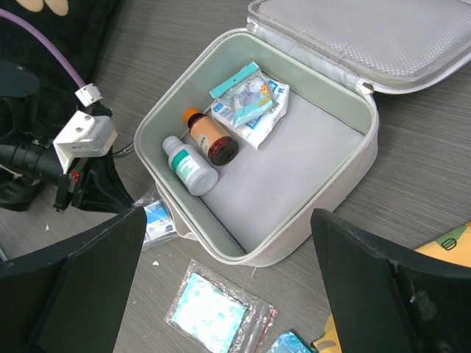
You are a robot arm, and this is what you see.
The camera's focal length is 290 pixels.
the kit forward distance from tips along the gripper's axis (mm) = 212
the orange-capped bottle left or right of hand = left
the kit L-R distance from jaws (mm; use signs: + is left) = -114
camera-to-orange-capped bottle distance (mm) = 383
